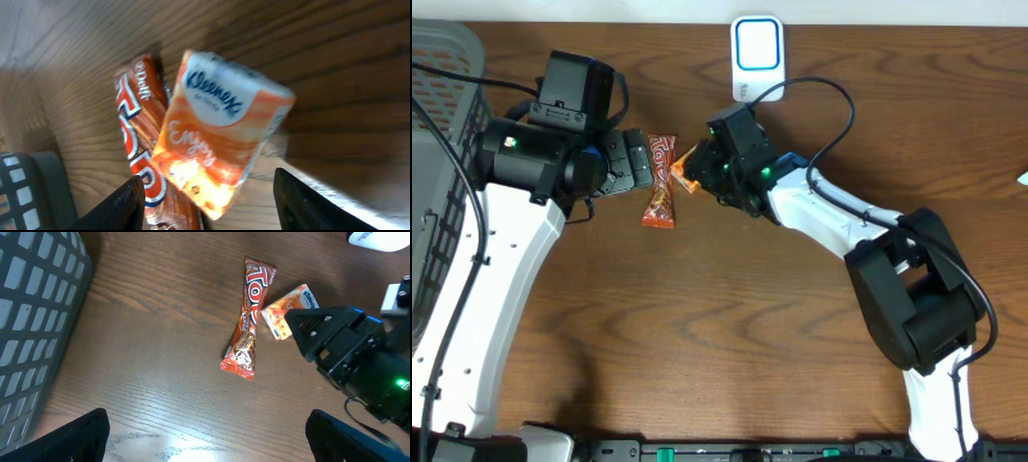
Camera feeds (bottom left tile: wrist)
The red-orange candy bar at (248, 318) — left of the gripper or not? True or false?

false

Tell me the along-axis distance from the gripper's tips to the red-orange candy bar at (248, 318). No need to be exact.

9 in or so.

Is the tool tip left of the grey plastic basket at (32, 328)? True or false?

false

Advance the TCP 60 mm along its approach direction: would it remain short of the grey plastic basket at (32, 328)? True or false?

true

